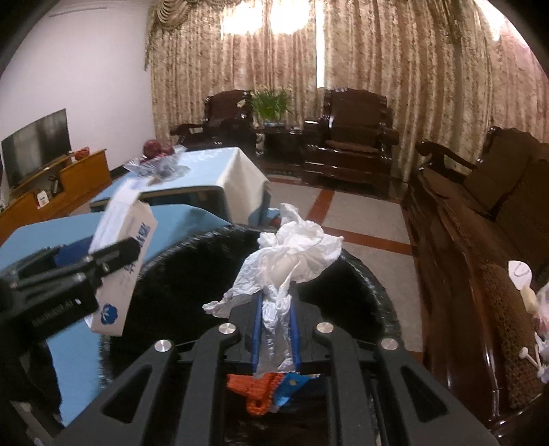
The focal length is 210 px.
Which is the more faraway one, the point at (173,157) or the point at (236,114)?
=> point at (236,114)
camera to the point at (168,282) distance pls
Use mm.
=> 276
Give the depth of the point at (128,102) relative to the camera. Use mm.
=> 2437
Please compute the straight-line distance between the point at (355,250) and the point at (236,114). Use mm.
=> 2241
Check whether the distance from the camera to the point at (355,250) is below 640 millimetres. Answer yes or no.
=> no
